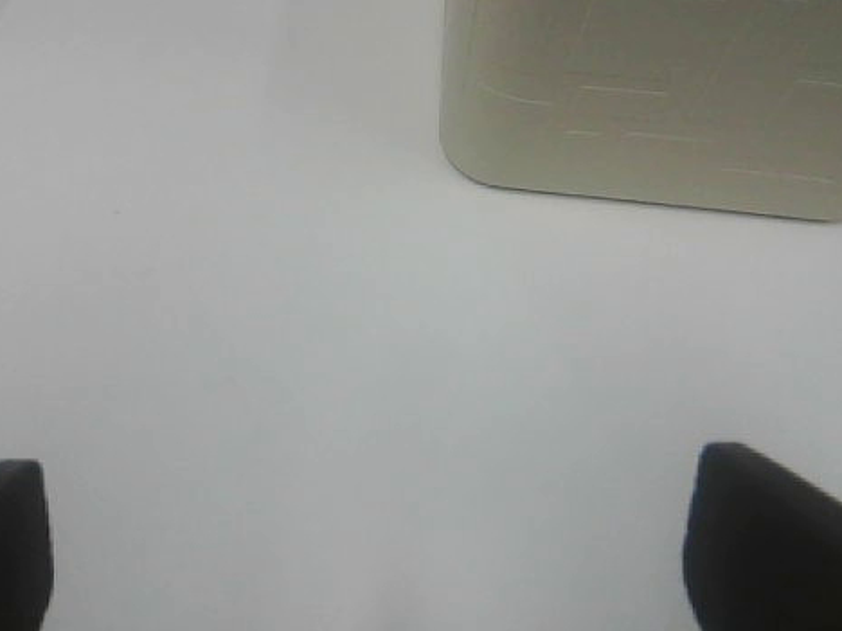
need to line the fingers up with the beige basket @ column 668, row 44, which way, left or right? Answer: Right
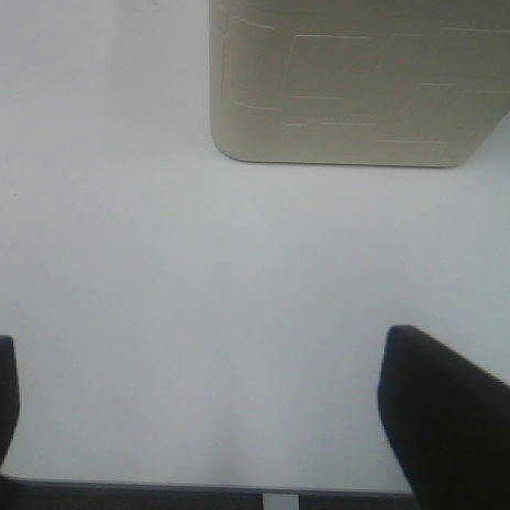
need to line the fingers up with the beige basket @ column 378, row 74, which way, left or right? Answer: Right
